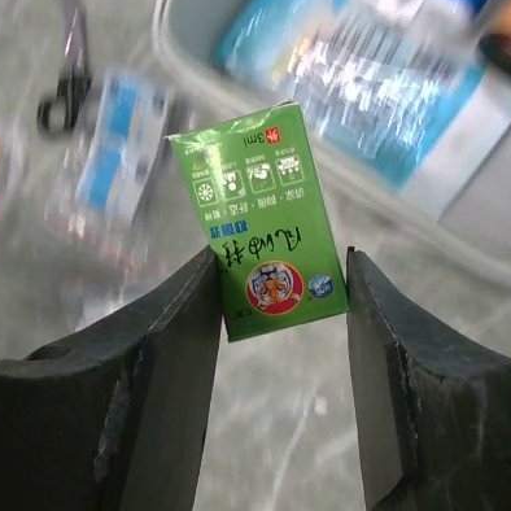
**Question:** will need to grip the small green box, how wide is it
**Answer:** 32mm

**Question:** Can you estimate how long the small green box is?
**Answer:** 56mm

